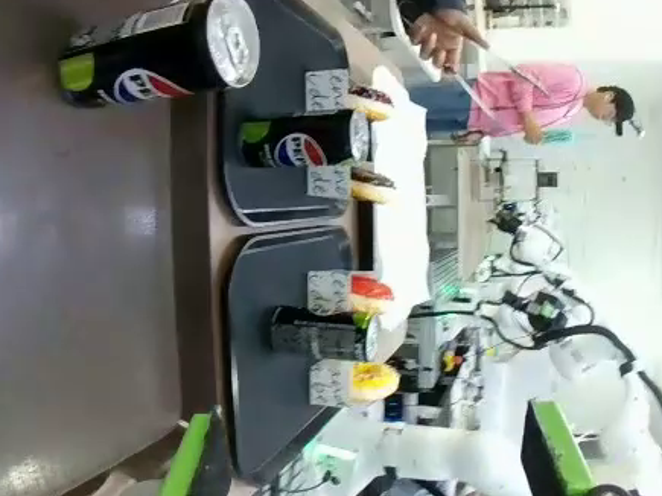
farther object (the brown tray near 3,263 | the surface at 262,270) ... surface at 262,270
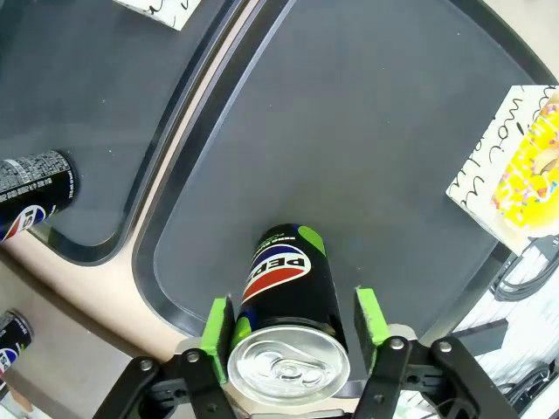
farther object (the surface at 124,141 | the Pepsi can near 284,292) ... surface at 124,141
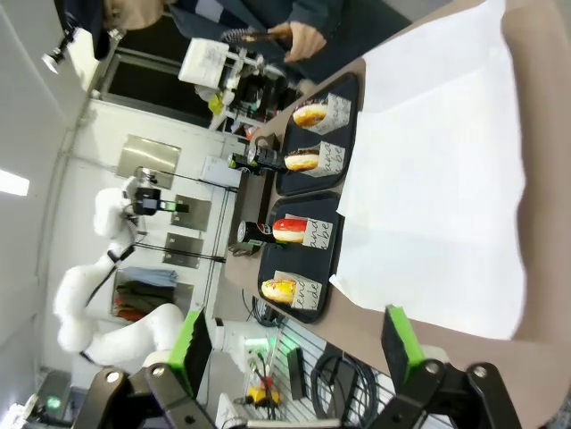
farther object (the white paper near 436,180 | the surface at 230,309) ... surface at 230,309
